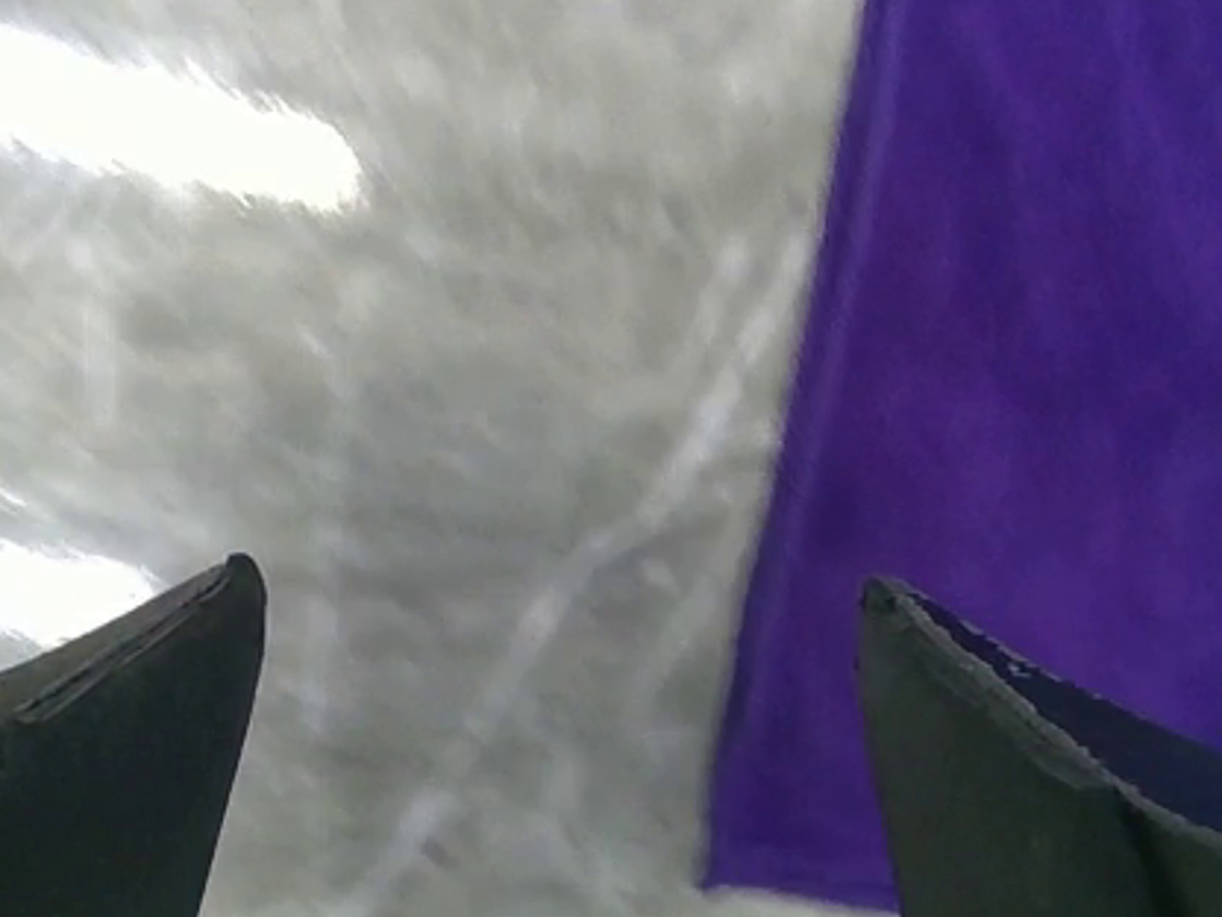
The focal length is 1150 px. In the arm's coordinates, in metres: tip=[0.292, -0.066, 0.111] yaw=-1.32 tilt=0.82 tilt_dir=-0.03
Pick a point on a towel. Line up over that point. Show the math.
Towel: pixel (1170, 380)
Going straight down, the gripper lands at: (441, 497)
Error right in the picture ≈ 0.178 m
Error up in the picture ≈ 0.025 m
Picture right, in the arm's axes = (cos(yaw), sin(yaw)) = (cos(-1.32), sin(-1.32)) = (0.248, -0.969)
Picture up, in the arm's axes = (-sin(yaw), cos(yaw)) = (0.969, 0.248)
Move = error right × picture right + error up × picture up = 0.178 × (0.248, -0.969) + 0.025 × (0.969, 0.248) = (0.068, -0.166) m
Target = tip + move = (0.292, -0.066) + (0.068, -0.166) = (0.360, -0.232) m
Distance to move = √(0.068² + (-0.166)²) = 0.179 m
Lined up before moving (within 0.02 m)? 0.179 ≥ 0.02, so no
